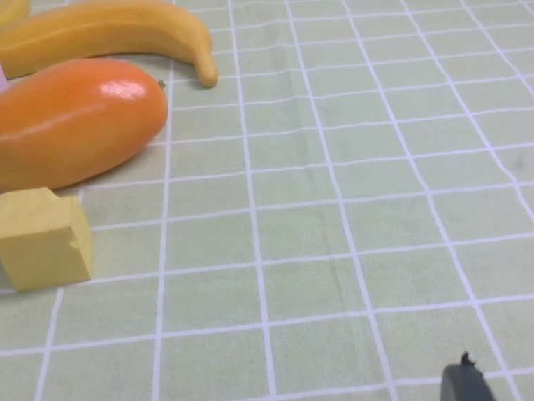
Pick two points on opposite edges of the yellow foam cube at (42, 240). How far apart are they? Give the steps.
Real size ~ 4.8 cm
Edge pixels: (35, 189), (49, 287)
Size in the image = sqrt((49 - 35)**2 + (287 - 189)**2) = 99 px
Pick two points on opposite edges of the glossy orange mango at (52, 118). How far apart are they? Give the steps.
Real size ~ 6.5 cm
Edge pixels: (34, 73), (79, 182)
Size in the image = sqrt((79 - 34)**2 + (182 - 73)**2) = 118 px
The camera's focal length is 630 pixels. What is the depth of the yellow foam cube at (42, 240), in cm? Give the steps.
Distance from the camera = focal length * real size / size in the image = 630 * 4.8 / 99 = 30.5 cm
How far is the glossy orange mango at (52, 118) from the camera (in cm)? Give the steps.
Distance from the camera = focal length * real size / size in the image = 630 * 6.5 / 118 = 34.7 cm
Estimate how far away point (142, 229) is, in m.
0.340
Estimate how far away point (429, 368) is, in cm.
26.7
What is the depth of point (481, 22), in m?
0.490
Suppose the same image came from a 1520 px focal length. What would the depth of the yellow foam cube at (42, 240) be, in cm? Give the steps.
Distance from the camera = focal length * real size / size in the image = 1520 * 4.8 / 99 = 73.7 cm
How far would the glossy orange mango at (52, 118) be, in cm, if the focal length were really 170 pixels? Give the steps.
Distance from the camera = focal length * real size / size in the image = 170 * 6.5 / 118 = 9.4 cm
